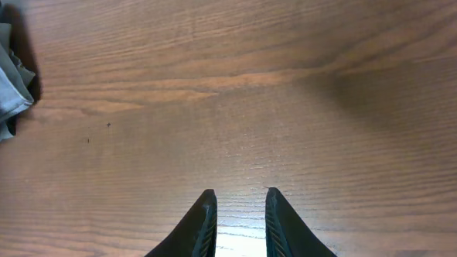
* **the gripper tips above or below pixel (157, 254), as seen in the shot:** Above
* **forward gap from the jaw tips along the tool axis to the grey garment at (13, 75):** 29 centimetres
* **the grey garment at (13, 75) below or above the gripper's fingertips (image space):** Above
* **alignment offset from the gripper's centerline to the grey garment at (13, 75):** Left by 34 centimetres and down by 3 centimetres
